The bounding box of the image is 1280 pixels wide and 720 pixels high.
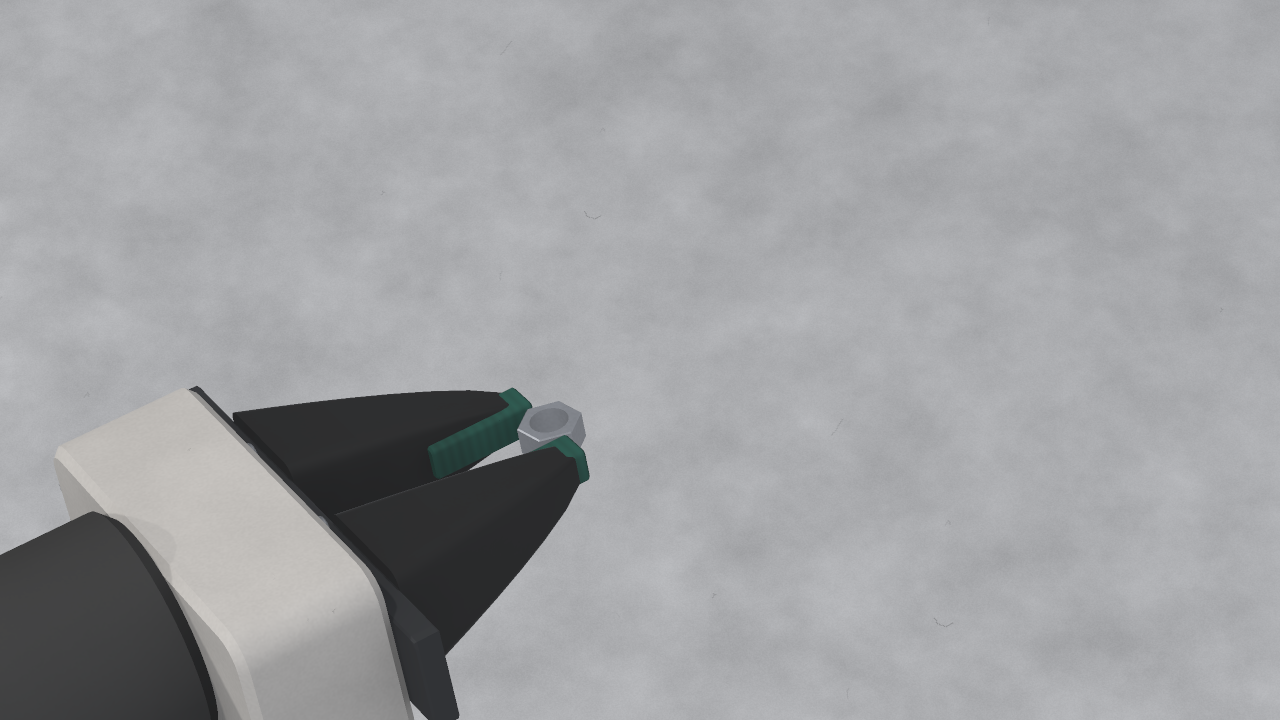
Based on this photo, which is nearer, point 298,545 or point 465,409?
point 298,545

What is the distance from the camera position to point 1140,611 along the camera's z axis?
2.062 meters

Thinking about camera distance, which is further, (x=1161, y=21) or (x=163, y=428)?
(x=1161, y=21)

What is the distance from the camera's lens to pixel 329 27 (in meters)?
2.324

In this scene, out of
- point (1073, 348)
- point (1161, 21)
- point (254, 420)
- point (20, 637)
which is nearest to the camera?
point (20, 637)

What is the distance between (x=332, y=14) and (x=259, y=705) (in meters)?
1.513

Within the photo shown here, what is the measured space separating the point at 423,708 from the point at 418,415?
80 mm

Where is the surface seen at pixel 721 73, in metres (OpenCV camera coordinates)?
(0.045, -0.159, 2.293)

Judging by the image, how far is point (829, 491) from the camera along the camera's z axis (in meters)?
2.114

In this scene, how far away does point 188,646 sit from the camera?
0.856 metres

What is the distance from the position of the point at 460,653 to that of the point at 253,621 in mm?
1222

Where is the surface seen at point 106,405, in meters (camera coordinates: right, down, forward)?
(-0.280, 0.024, 2.163)

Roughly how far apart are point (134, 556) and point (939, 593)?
4.078 feet

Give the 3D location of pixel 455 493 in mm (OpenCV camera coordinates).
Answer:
(-40, 29, 886)

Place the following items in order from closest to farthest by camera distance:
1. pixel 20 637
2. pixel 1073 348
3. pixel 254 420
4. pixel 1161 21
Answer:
pixel 20 637
pixel 254 420
pixel 1073 348
pixel 1161 21

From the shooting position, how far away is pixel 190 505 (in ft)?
2.871

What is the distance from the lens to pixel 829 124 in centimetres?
226.7

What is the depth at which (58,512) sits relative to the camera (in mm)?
2121

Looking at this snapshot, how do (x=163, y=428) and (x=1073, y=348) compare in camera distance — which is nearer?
(x=163, y=428)

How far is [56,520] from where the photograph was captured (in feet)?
6.948

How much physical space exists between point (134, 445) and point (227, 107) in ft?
4.616

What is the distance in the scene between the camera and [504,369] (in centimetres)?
216.9

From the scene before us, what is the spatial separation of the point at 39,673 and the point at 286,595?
5.3 cm
